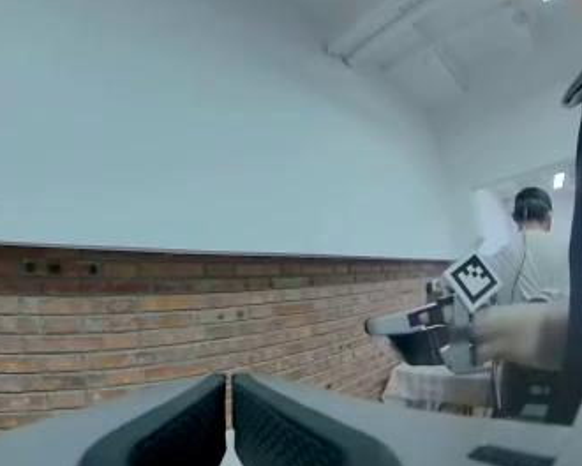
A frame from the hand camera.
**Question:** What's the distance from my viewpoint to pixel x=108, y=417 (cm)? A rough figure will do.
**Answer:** About 6 cm from the camera.

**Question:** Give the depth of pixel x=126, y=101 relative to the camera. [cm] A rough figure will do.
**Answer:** Pixel x=126, y=101 sits about 70 cm away.

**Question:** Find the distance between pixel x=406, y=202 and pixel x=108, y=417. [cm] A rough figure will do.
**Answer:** That's roughly 210 cm.

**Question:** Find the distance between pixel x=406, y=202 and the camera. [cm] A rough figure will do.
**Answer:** The camera is 194 cm from pixel x=406, y=202.

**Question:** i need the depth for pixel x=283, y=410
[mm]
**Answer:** Pixel x=283, y=410 sits about 76 mm away.

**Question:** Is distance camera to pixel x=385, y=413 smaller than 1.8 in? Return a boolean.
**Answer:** false

